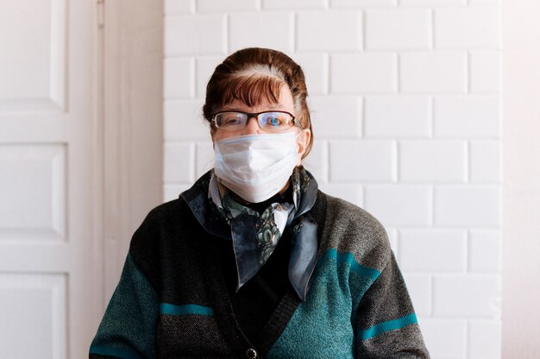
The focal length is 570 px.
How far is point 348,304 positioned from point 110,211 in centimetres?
81

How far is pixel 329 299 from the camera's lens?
112cm

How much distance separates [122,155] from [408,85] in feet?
2.64

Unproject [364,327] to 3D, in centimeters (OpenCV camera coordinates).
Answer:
(18, 29, 111)

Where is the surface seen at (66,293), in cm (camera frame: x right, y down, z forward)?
(-59, 33, 167)

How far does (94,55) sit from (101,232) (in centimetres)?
51

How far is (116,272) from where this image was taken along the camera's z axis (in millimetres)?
1631

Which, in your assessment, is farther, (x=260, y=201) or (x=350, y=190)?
(x=350, y=190)

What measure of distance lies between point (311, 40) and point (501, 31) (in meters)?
0.48

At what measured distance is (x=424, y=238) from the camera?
144 centimetres

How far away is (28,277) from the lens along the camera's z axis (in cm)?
167

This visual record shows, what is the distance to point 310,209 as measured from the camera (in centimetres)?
119

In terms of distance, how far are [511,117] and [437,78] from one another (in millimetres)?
266

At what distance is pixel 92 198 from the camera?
5.43 ft

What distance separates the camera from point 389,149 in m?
1.44

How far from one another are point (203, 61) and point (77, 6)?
47cm

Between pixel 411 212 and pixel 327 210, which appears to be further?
pixel 411 212

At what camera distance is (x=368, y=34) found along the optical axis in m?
1.44

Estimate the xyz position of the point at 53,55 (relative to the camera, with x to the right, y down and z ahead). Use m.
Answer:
(-0.62, -0.36, 1.66)

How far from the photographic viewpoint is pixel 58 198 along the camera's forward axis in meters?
1.67

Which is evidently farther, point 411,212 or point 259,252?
point 411,212
